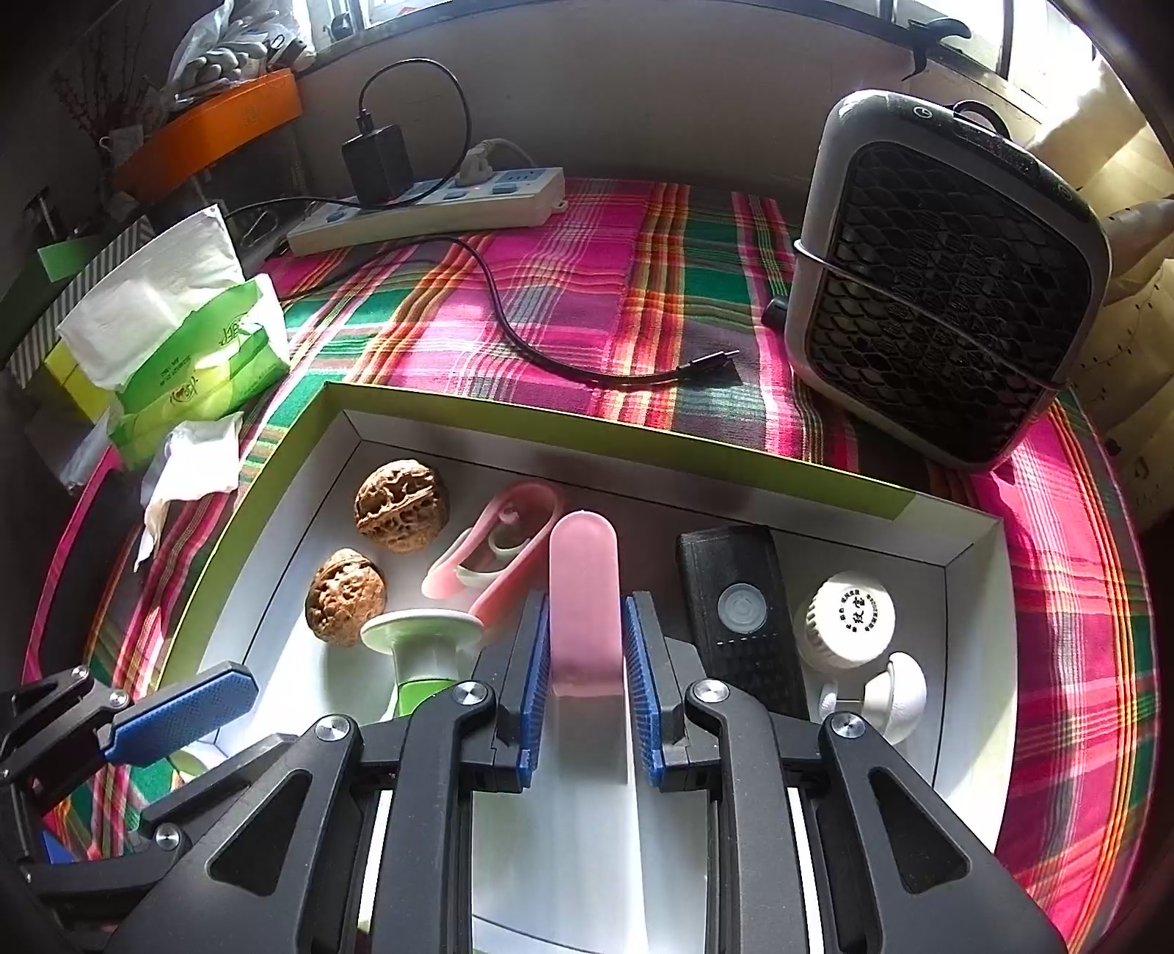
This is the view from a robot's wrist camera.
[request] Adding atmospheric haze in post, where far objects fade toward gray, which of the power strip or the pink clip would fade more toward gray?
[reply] the power strip
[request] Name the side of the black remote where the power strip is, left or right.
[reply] left
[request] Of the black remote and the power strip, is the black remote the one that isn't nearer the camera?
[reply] no
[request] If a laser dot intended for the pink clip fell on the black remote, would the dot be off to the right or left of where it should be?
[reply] right
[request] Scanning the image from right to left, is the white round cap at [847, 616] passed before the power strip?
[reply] yes
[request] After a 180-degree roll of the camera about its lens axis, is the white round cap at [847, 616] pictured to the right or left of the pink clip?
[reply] left
